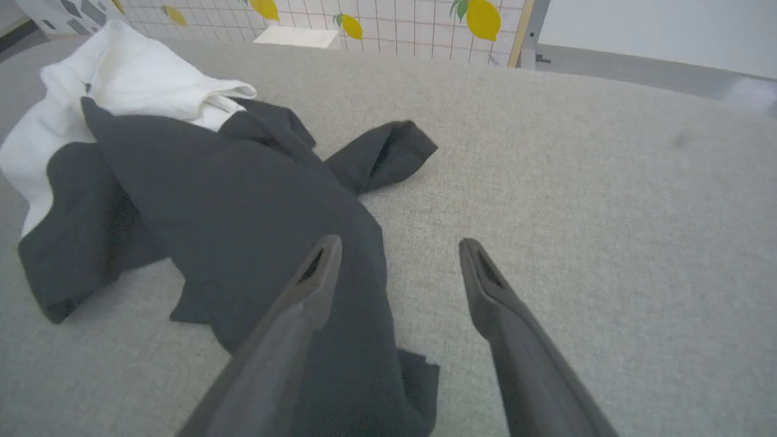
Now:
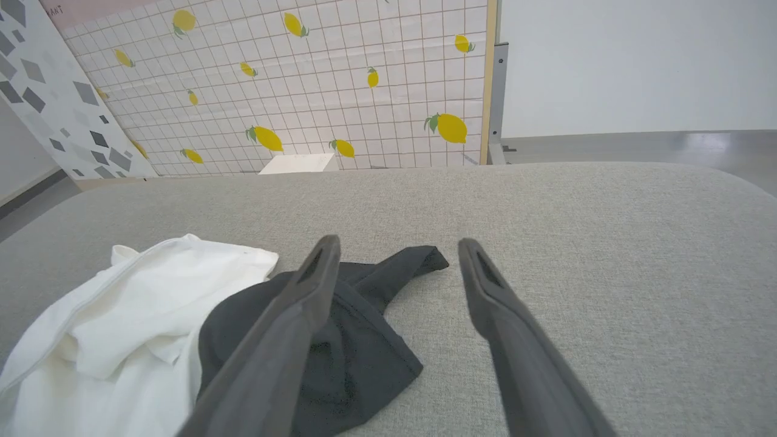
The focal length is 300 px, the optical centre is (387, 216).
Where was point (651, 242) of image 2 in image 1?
[693, 196]
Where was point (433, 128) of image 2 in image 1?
[461, 16]
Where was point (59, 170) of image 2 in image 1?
[29, 20]
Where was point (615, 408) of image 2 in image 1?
[603, 378]
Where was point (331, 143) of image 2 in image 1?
[336, 18]
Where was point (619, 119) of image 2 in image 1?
[677, 44]
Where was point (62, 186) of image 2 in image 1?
[32, 39]
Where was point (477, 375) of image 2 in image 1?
[455, 317]
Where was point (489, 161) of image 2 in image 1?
[516, 70]
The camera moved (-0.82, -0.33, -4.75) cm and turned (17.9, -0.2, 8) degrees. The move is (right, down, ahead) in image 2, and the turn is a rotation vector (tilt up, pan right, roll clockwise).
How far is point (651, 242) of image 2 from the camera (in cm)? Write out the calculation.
Same point in image 1: (693, 196)
Lens distortion: too large to triangulate
Depth ≈ 25.0 cm
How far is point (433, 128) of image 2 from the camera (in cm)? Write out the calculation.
Same point in image 1: (461, 16)
Lens distortion: small
Without the rotation = (461, 16) rotated by (-17.9, 0.2, -8) degrees = (433, 124)
Disparity in y = 124 - 128 = -4 px, too small to triangulate
Depth ≈ 84.7 cm
